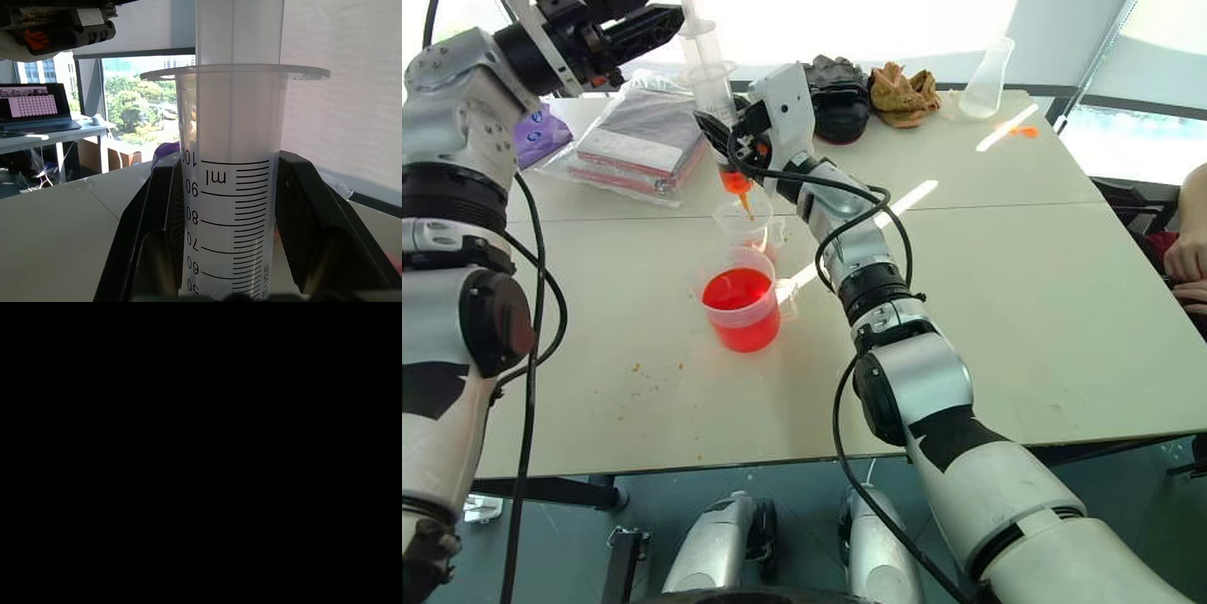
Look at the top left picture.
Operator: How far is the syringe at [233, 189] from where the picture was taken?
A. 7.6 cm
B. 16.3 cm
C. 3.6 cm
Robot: A
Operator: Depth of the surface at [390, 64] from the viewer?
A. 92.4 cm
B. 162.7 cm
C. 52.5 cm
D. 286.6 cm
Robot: C
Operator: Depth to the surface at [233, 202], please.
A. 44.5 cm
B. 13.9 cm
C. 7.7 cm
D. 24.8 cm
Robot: C
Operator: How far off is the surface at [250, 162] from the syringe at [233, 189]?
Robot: 1.0 cm
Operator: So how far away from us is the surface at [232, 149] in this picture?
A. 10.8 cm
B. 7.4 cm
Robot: B
